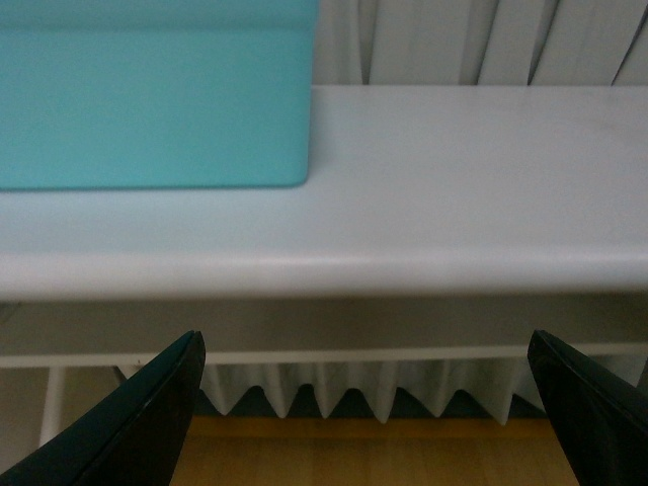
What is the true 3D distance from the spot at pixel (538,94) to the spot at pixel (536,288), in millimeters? Around 429 millimeters, point to point.
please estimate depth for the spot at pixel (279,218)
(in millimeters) I'd say 246 millimeters.
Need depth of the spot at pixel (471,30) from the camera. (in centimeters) Roughly 51.9 centimeters.
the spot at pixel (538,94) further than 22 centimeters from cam yep
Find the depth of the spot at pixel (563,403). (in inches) The spot at pixel (563,403) sits about 3.4 inches away.
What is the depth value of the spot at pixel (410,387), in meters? The spot at pixel (410,387) sits about 0.924 meters away.
